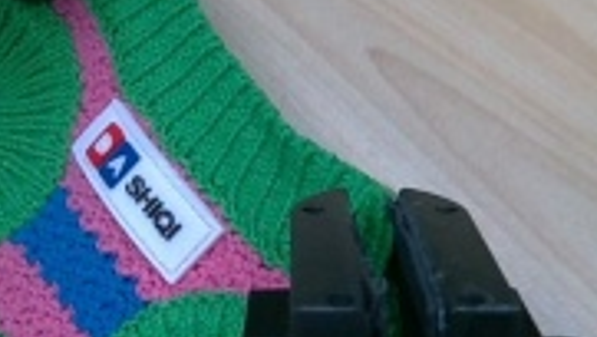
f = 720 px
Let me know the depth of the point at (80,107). around 14.6 cm
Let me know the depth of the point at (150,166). around 13.0 cm
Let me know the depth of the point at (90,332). around 12.0 cm
